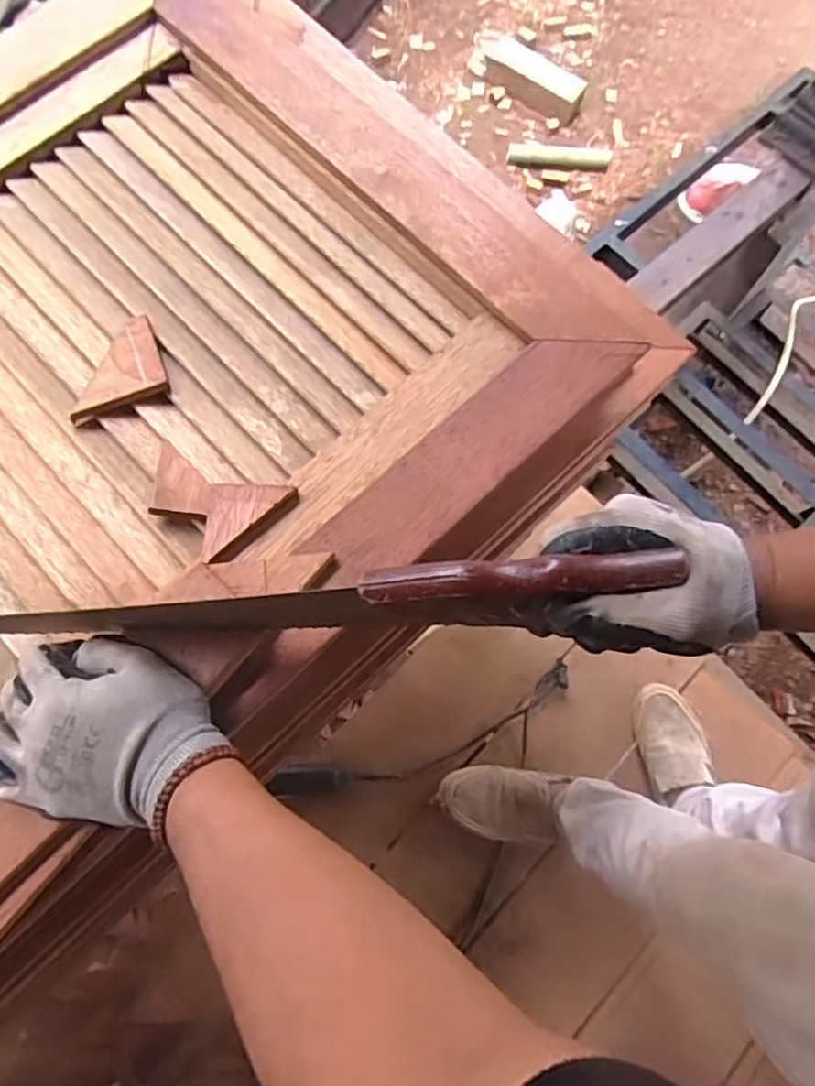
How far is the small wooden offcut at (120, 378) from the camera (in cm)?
51.6
